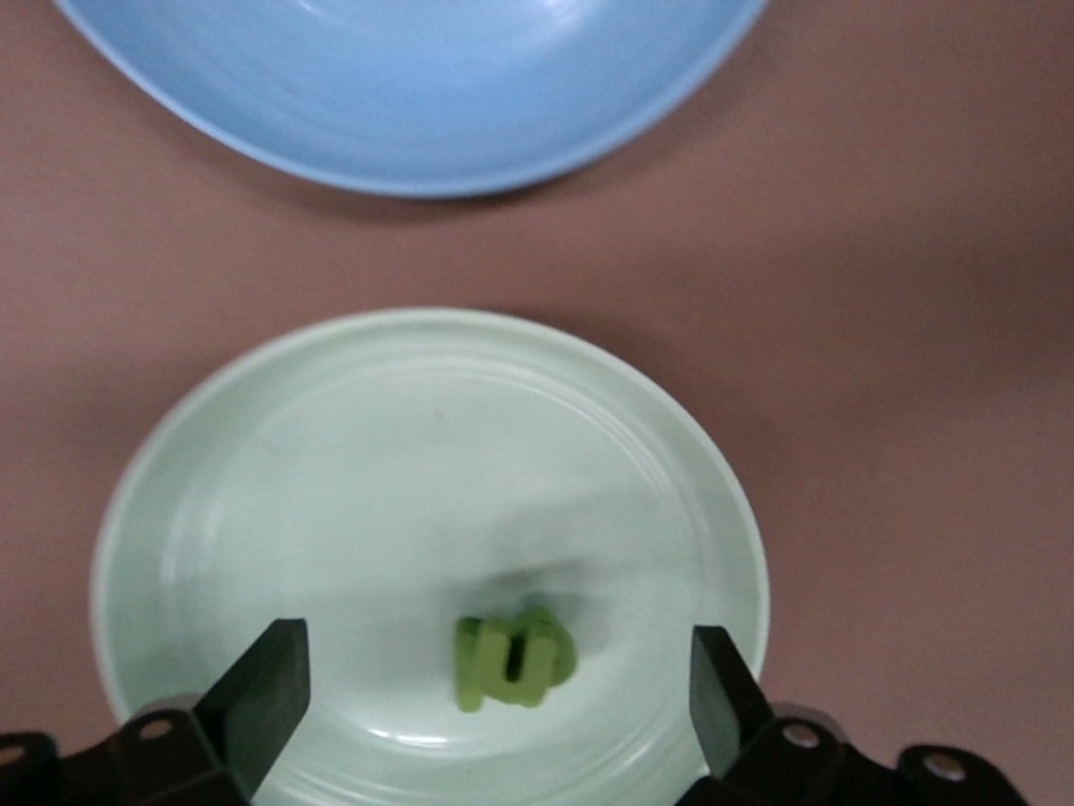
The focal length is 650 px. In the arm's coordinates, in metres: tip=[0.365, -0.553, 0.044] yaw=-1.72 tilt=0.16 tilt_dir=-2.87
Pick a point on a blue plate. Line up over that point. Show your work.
Blue plate: pixel (418, 103)
Where the gripper would land: (500, 571)
Gap right in the picture ≈ -0.016 m
Gap up in the picture ≈ 0.137 m
Picture right, in the arm's axes = (cos(yaw), sin(yaw)) = (cos(-1.72), sin(-1.72)) = (-0.149, -0.989)
Picture up, in the arm's axes = (-sin(yaw), cos(yaw)) = (0.989, -0.149)
Move = gap right × picture right + gap up × picture up = -0.016 × (-0.149, -0.989) + 0.137 × (0.989, -0.149) = (0.138, -0.005) m
Target = tip + move = (0.365, -0.553) + (0.138, -0.005) = (0.503, -0.558) m
Length of the move = √(0.138² + (-0.005)²) = 0.138 m
Lined up already (within 0.02 m)? 0.138 ≥ 0.02, so no
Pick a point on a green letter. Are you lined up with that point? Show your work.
Green letter: pixel (512, 659)
Where the gripper would land: (500, 571)
Gap right in the picture ≈ 0.003 m
Gap up in the picture ≈ -0.024 m
Picture right, in the arm's axes = (cos(yaw), sin(yaw)) = (cos(-1.72), sin(-1.72)) = (-0.149, -0.989)
Picture up, in the arm's axes = (-sin(yaw), cos(yaw)) = (0.989, -0.149)
Move = gap right × picture right + gap up × picture up = 0.003 × (-0.149, -0.989) + (-0.024) × (0.989, -0.149) = (-0.024, 0.001) m
Target = tip + move = (0.365, -0.553) + (-0.024, 0.001) = (0.341, -0.552) m
Length of the move = √((-0.024)² + 0.001²) = 0.024 m
Lined up (within 0.02 m)? 0.024 ≥ 0.02, so no
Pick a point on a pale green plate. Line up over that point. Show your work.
Pale green plate: pixel (334, 487)
Where the gripper would land: (500, 571)
Gap right in the picture ≈ -0.049 m
Gap up in the picture ≈ 0.031 m
Picture right, in the arm's axes = (cos(yaw), sin(yaw)) = (cos(-1.72), sin(-1.72)) = (-0.149, -0.989)
Picture up, in the arm's axes = (-sin(yaw), cos(yaw)) = (0.989, -0.149)
Move = gap right × picture right + gap up × picture up = -0.049 × (-0.149, -0.989) + 0.031 × (0.989, -0.149) = (0.038, 0.044) m
Target = tip + move = (0.365, -0.553) + (0.038, 0.044) = (0.403, -0.509) m
Length of the move = √(0.038² + 0.044²) = 0.058 m
Lined up already (within 0.02 m)? 0.058 ≥ 0.02, so no
